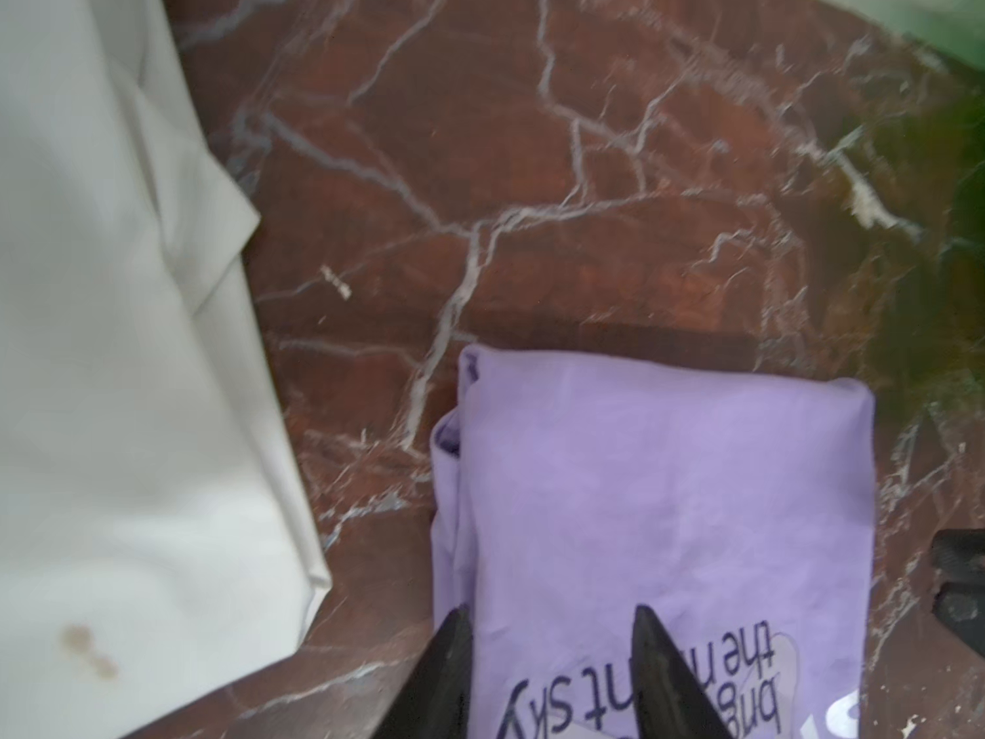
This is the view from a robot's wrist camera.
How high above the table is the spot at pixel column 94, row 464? 2.7 centimeters
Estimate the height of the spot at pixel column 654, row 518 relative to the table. 2.6 centimeters
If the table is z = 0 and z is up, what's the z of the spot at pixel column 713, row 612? 2.8 centimeters
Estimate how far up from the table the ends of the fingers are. 7.8 centimeters
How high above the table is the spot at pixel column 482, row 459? 2.7 centimeters
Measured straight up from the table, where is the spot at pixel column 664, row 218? 0.0 centimeters
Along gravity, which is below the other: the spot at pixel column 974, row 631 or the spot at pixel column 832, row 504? The spot at pixel column 832, row 504
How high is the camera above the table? 16.5 centimeters
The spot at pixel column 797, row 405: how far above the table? 2.8 centimeters
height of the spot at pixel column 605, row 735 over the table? 3.9 centimeters
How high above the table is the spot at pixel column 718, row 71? 0.0 centimeters
